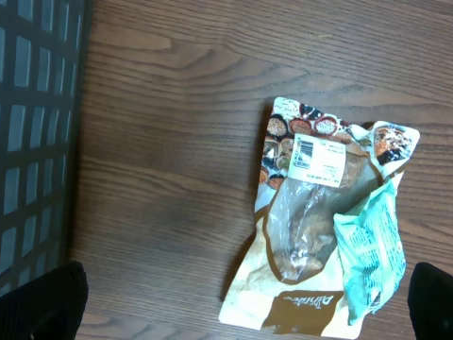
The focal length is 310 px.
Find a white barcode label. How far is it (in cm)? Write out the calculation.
Position in the image: (316, 166)
Edges: (292, 155), (343, 166)
Size in pixels = √((343 − 292)² + (166 − 155)²) = 52 px
Real size ≈ 4.9 cm
Distance = focal length × real size / size in pixels = 310 × 4.9 / 52 = 29.2 cm
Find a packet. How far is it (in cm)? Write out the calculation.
Position in the image: (321, 272)
Edges: (255, 210), (402, 246)
Size in pixels = √((402 − 255)² + (246 − 210)²) = 151 px
Real size ≈ 14.1 cm
Distance = focal length × real size / size in pixels = 310 × 14.1 / 151 = 28.9 cm
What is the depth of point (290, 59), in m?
0.290
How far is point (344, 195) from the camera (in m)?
0.286
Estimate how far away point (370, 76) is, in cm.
29.6
